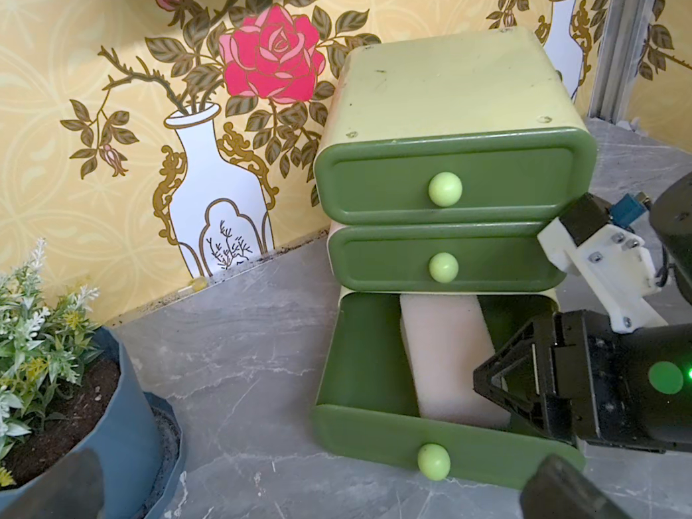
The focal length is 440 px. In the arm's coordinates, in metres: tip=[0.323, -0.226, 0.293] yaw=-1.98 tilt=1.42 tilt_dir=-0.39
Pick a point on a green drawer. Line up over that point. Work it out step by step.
Green drawer: at (524, 173)
Spot straight below the gripper: below the picture
Offset right in the picture ≈ 0.134 m
Offset up in the picture ≈ 0.204 m
Picture right, in the arm's axes = (cos(yaw), sin(yaw)) = (cos(-1.98), sin(-1.98)) = (-0.398, -0.917)
Picture up, in the arm's axes = (-sin(yaw), cos(yaw)) = (0.917, -0.398)
Move = offset right · picture right + offset up · picture up = 0.134 · (-0.398, -0.917) + 0.204 · (0.917, -0.398) = (0.134, -0.204) m
New position = tip + move = (0.323, -0.226) + (0.134, -0.204) = (0.457, -0.430) m
Length of the move = √(0.134² + (-0.204)²) = 0.244 m
Lined up to begin with (within 0.02 m)? 0.244 ≥ 0.02, so no
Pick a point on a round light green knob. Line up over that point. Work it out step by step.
Round light green knob: at (444, 184)
Spot straight below the gripper: below the picture
Offset right in the picture ≈ 0.084 m
Offset up in the picture ≈ 0.210 m
Picture right, in the arm's axes = (cos(yaw), sin(yaw)) = (cos(-1.98), sin(-1.98)) = (-0.398, -0.917)
Picture up, in the arm's axes = (-sin(yaw), cos(yaw)) = (0.917, -0.398)
Move = offset right · picture right + offset up · picture up = 0.084 · (-0.398, -0.917) + 0.210 · (0.917, -0.398) = (0.159, -0.161) m
New position = tip + move = (0.323, -0.226) + (0.159, -0.161) = (0.482, -0.387) m
Length of the move = √(0.159² + (-0.161)²) = 0.226 m
Lined up to begin with (within 0.02 m)? 0.226 ≥ 0.02, so no
